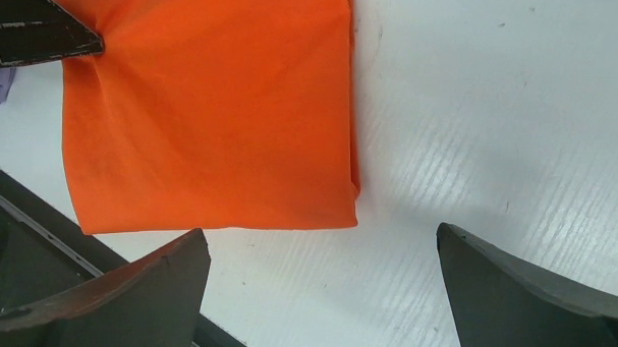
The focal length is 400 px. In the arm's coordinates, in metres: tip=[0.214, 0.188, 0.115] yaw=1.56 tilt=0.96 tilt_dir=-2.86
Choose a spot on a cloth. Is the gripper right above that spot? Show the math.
Cloth: at (209, 120)
Going straight down, the gripper lands at: (389, 220)
Offset right in the image ≈ -0.126 m
Offset up in the image ≈ 0.070 m
Image right, in the arm's axes = (cos(yaw), sin(yaw)) = (cos(1.56), sin(1.56)) = (0.011, 1.000)
Image up, in the arm's axes = (-sin(yaw), cos(yaw)) = (-1.000, 0.011)
Move = offset right × image right + offset up × image up = -0.126 × (0.011, 1.000) + 0.070 × (-1.000, 0.011) = (-0.071, -0.125) m
New position = tip + move = (0.214, 0.188) + (-0.071, -0.125) = (0.143, 0.063) m
Distance to move = √((-0.071)² + (-0.125)²) = 0.144 m
Lined up (within 0.02 m)? 0.144 ≥ 0.02, so no
